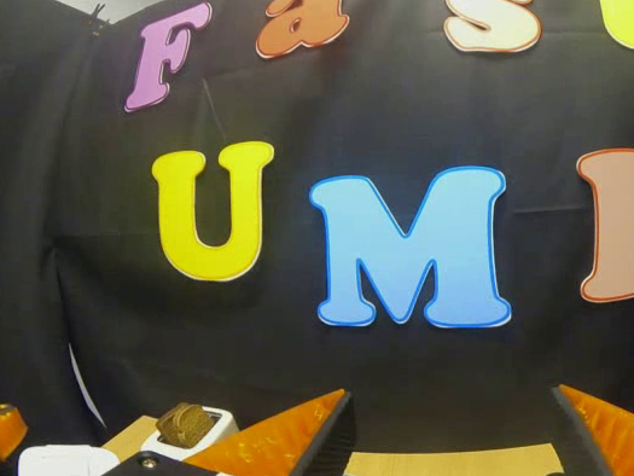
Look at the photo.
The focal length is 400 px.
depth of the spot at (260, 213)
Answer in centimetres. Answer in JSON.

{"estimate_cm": 74.7}

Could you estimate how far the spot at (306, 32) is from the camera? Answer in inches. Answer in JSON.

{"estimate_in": 28.4}

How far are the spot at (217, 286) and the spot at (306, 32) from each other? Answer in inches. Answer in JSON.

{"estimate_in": 24.4}

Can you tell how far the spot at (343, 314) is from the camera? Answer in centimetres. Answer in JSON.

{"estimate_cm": 69.4}

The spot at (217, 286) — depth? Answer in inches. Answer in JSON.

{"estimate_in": 31.1}

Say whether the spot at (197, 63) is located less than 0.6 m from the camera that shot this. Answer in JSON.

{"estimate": false}

